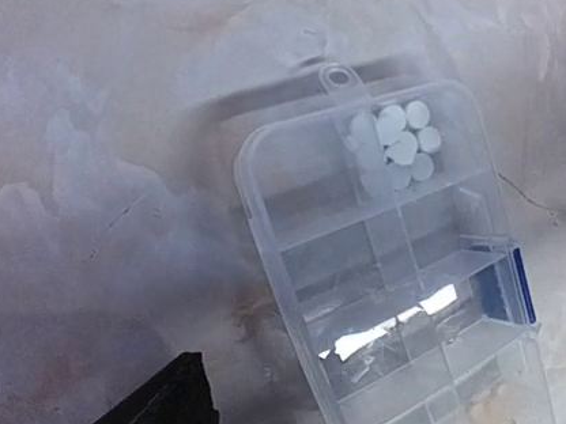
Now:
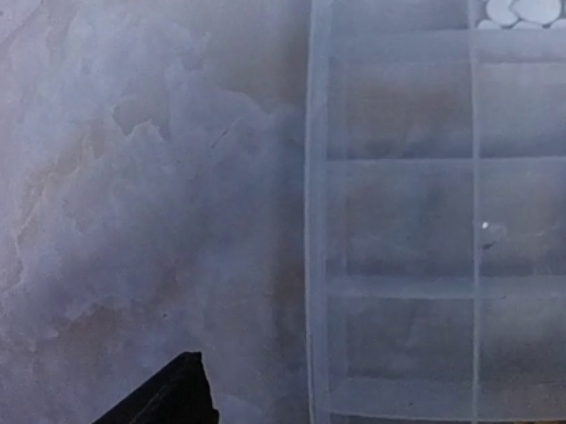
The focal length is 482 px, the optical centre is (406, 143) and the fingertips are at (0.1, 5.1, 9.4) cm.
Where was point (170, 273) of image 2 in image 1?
[61, 363]
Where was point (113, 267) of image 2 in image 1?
out of view
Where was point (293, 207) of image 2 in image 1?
[205, 292]
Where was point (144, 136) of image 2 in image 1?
[18, 201]
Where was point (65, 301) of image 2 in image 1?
out of view
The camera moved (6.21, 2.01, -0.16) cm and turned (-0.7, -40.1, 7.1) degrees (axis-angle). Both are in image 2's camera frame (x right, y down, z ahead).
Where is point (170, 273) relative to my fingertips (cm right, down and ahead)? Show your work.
Match in image 1: (61, 363)
Lens distortion: too large to triangulate
Depth ≈ 11.5 cm
Right of the camera ≈ -6.3 cm
Down from the camera ≈ 3.5 cm
Offset = (right, down, depth) - fingertips = (-6.3, 3.5, 11.5) - (0.1, 5.1, 9.4) = (-6.4, -1.6, 2.1) cm
If I closed now, would that point be between the fingertips? no
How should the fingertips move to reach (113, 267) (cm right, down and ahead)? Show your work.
Match in image 1: out of view, so can't triangulate
Depth ≈ 11.9 cm
Right of the camera ≈ -8.5 cm
Down from the camera ≈ 3.6 cm
Offset = (right, down, depth) - fingertips = (-8.5, 3.6, 11.9) - (0.1, 5.1, 9.4) = (-8.6, -1.5, 2.5) cm
If I closed now, would that point be between the fingertips? no
